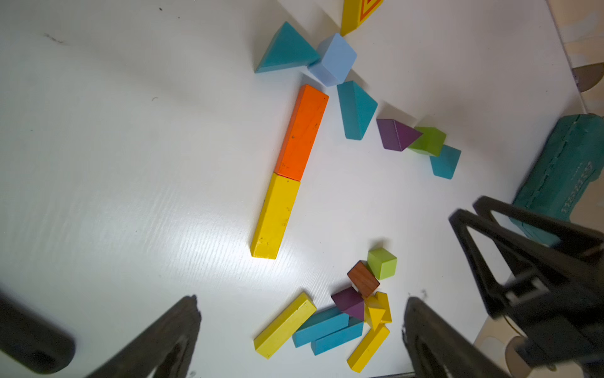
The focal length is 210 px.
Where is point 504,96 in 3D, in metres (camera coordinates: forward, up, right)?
(0.360, 0.146, 0.347)

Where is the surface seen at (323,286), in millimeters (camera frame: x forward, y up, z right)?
(305, -133, 33)

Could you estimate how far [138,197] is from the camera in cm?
18.7

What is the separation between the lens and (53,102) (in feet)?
0.50

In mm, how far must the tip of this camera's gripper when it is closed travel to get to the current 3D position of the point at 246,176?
150

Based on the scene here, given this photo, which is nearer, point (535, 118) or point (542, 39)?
point (542, 39)

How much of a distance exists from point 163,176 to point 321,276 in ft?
0.74

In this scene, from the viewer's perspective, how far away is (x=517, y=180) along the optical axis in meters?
0.45

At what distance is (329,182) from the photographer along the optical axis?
264 mm

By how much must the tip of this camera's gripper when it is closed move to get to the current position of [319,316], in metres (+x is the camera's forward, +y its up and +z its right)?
(0.215, -0.125, 0.027)

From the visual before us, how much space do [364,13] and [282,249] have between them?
9.69 inches

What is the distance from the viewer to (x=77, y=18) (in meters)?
0.14

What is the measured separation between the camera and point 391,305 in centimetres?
38.6

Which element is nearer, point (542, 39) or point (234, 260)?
point (234, 260)

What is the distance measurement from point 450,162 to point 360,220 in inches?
5.96

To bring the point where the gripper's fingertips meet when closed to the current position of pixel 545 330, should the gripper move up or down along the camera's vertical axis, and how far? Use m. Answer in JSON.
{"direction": "down", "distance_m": 0.033}

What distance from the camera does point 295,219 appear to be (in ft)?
0.84

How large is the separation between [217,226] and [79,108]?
137mm

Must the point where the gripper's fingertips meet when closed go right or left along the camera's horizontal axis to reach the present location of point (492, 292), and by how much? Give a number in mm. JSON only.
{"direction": "right", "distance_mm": 148}

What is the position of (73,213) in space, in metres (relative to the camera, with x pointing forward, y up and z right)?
(0.172, -0.019, -0.186)

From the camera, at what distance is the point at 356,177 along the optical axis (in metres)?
0.28

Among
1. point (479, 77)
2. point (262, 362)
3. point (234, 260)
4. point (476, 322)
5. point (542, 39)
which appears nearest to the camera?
point (234, 260)

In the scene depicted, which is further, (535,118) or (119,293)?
(535,118)

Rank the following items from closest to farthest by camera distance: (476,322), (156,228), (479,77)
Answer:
(156,228) → (479,77) → (476,322)

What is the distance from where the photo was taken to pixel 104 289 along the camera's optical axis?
19.5 centimetres

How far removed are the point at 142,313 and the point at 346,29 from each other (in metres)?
0.34

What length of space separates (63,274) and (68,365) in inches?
3.18
